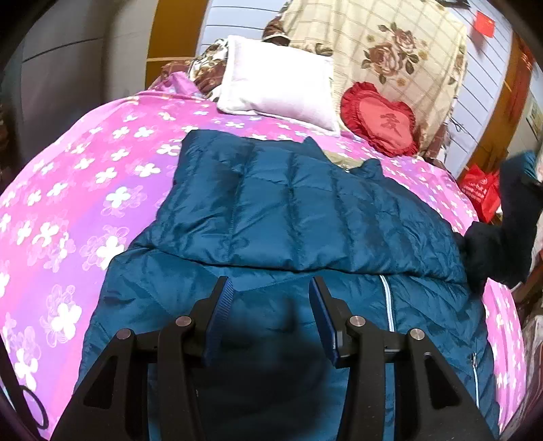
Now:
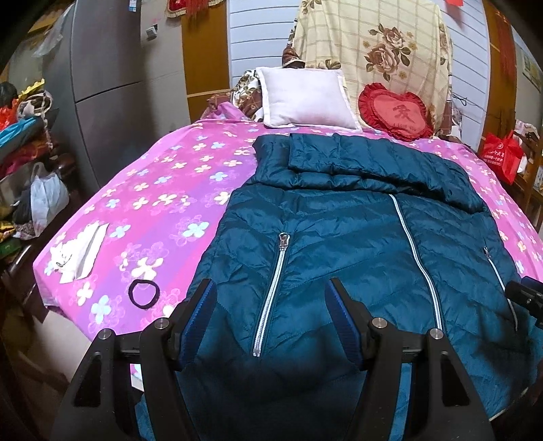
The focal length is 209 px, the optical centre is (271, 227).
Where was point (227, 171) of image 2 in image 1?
[133, 188]
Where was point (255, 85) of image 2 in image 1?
[222, 57]
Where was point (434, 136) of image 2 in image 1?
[419, 156]
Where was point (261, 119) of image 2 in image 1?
[217, 99]
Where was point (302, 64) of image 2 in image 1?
[286, 42]
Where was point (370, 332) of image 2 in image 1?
on the gripper
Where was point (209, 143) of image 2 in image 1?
[135, 128]
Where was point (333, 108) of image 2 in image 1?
[310, 101]
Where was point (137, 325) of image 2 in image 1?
out of view
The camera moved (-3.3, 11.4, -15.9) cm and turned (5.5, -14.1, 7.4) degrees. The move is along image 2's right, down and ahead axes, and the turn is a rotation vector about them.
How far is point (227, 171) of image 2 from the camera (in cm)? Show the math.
Match in image 1: (133, 188)
Lens distortion: too large to triangulate
Depth ≈ 44.0 cm
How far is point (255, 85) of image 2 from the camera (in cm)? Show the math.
Match in image 1: (222, 57)
Lens distortion: too large to triangulate
Depth ≈ 85.0 cm
